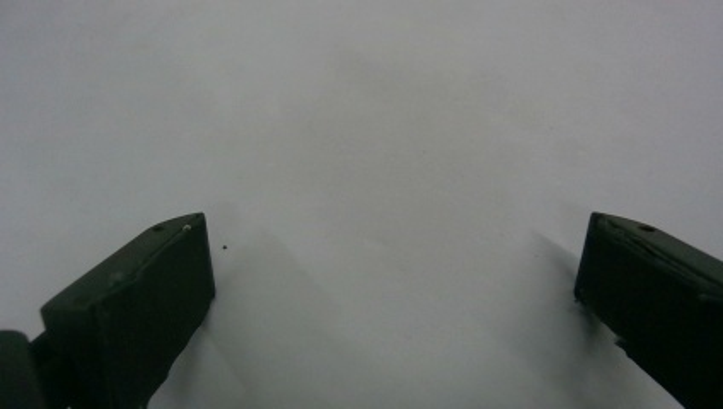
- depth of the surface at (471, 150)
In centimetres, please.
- 11.4 centimetres
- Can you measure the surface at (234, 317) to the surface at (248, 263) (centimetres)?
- 1.4 centimetres
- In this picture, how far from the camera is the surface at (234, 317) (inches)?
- 3.7 inches
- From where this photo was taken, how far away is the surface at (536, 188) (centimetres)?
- 10.9 centimetres
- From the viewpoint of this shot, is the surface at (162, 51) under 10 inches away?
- yes
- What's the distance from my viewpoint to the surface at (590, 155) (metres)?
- 0.113 metres
